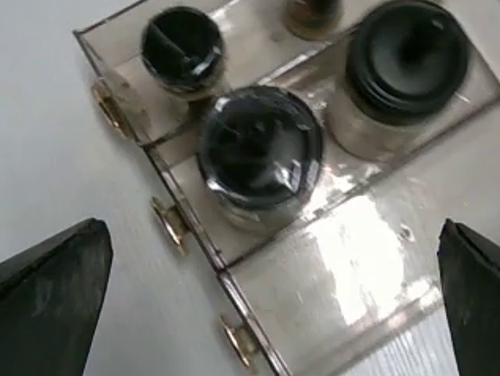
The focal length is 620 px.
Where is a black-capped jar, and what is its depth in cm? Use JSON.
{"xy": [410, 48], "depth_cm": 29.7}
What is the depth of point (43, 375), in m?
0.11
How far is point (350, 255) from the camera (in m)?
0.40
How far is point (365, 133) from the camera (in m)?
0.35
